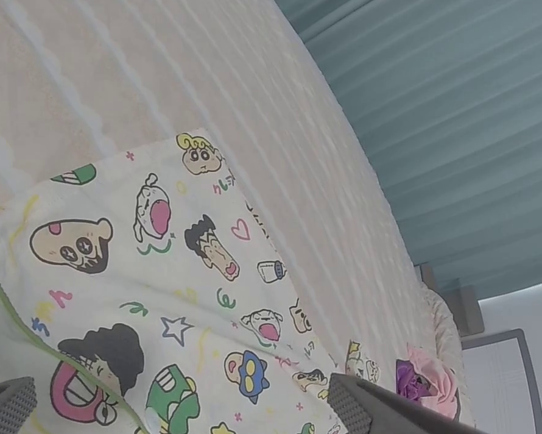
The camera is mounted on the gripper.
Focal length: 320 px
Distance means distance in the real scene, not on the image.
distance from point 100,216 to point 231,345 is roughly 14.6 cm
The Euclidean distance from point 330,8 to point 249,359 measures 147.5 cm.
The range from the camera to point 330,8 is 127.2 cm.
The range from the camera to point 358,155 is 108.6 cm.
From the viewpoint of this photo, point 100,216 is 17.4 cm away.
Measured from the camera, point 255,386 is 25.4 cm away.
